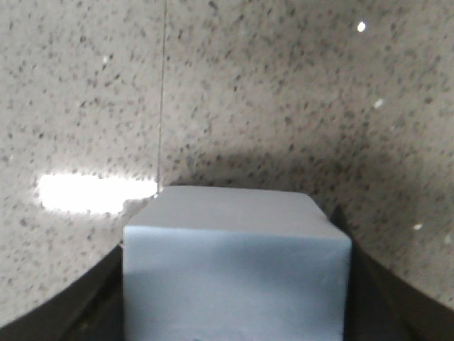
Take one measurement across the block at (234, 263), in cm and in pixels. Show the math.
Physical size ≈ 5.8 cm
Opposite edges: (123, 263), (350, 263)
Size in the image = 350 − 123 = 227 px
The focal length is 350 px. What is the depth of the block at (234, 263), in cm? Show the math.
Distance = focal length × physical size ÷ size in the image = 350 × 5.8 ÷ 227 = 8.9 cm
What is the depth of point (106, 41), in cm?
14.2
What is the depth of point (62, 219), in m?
0.151
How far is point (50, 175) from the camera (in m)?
0.148
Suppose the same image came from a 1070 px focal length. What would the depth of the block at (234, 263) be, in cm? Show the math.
Distance = focal length × physical size ÷ size in the image = 1070 × 5.8 ÷ 227 = 27.3 cm
